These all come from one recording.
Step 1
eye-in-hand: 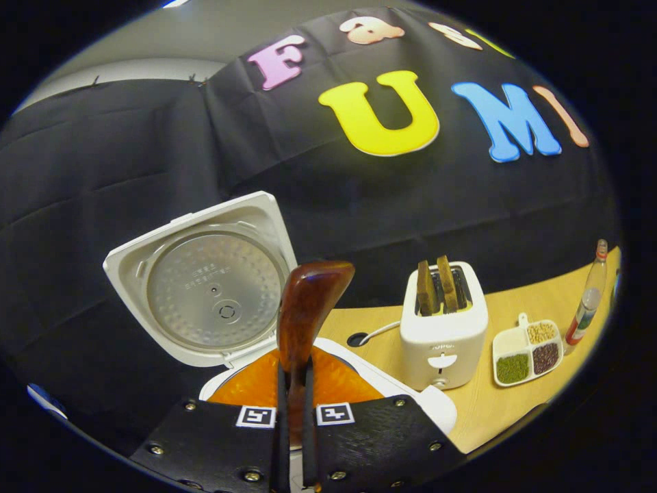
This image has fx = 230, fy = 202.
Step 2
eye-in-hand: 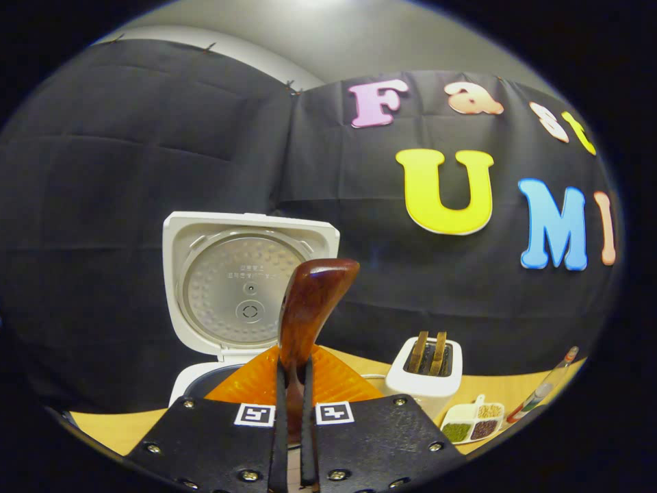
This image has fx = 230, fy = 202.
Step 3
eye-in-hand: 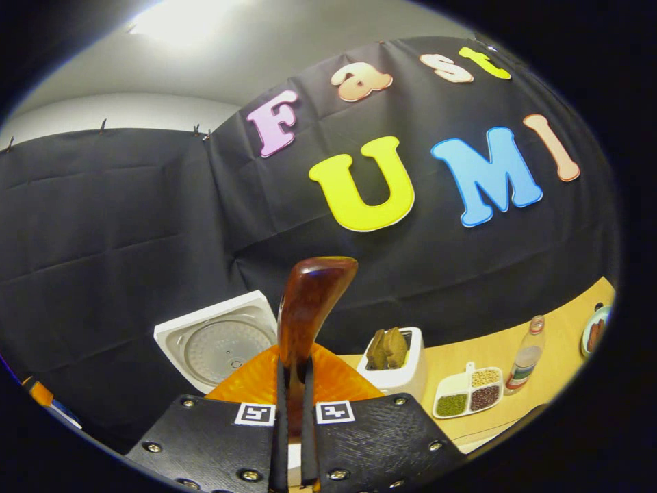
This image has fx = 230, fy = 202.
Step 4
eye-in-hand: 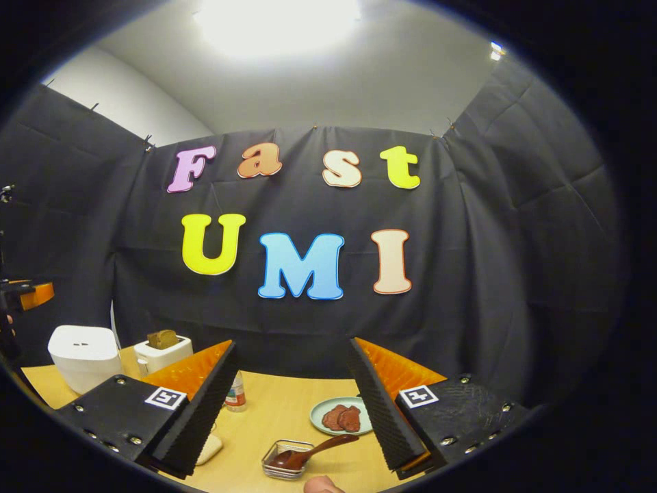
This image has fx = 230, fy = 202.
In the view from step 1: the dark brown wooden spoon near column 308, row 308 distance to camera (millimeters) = 86
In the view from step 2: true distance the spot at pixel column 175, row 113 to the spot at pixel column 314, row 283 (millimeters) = 969
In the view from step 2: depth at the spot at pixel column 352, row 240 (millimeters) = 781
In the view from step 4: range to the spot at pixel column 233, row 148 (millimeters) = 1025
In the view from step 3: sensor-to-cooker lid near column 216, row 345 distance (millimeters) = 335
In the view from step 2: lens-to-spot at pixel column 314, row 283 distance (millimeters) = 86
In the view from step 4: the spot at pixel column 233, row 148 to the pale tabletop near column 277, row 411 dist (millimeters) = 1347
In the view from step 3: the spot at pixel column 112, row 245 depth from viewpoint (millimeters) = 566
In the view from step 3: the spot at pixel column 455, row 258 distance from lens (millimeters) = 610
